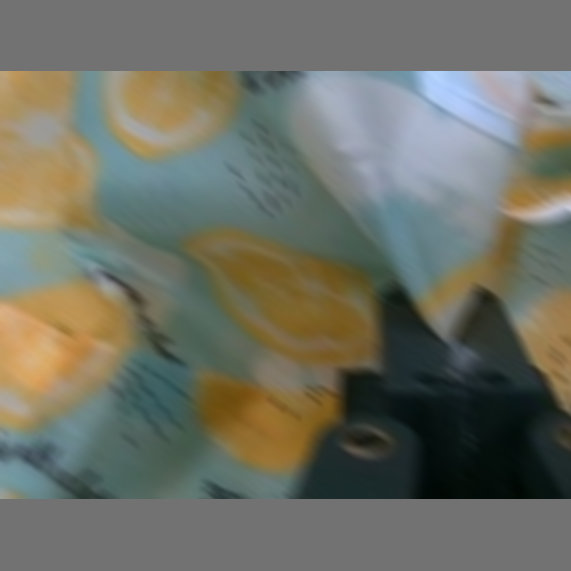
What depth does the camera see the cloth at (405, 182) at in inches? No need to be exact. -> 4
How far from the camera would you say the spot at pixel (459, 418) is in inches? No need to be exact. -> 3
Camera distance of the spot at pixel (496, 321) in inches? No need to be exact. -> 4
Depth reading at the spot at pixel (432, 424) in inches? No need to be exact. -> 3
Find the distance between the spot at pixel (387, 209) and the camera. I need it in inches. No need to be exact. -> 4
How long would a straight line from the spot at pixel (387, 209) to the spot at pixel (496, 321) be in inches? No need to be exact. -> 1
